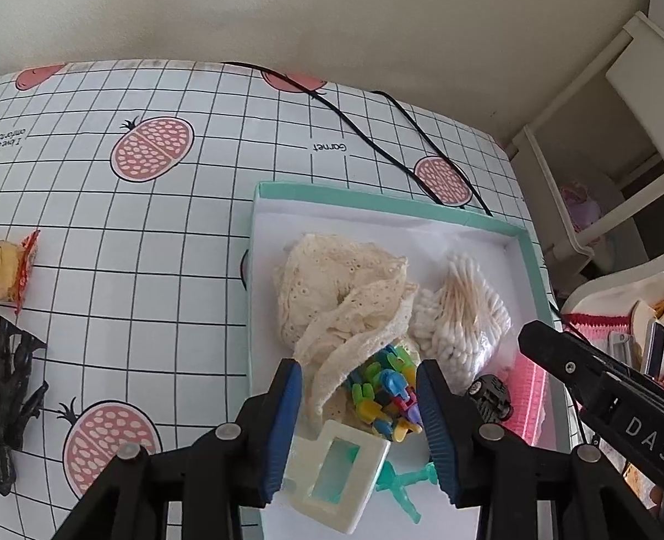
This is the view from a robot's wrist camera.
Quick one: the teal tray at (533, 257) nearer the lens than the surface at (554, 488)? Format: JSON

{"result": false}

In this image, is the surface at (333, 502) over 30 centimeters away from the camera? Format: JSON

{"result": false}

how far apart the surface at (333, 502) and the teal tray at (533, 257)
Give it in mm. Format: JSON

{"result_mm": 245}

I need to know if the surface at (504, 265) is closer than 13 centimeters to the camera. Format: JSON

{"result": false}

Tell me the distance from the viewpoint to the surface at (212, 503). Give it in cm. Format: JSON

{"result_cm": 5.3}

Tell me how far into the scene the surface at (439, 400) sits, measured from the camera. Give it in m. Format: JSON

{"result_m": 0.088}

